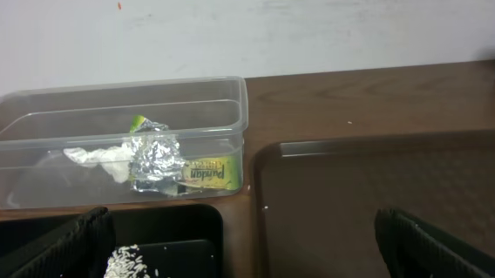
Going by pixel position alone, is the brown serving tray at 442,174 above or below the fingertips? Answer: above
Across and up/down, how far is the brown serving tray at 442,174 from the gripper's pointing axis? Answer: 0.236 m right, then 0.131 m down
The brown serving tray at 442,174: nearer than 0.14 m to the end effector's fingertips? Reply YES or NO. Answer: NO
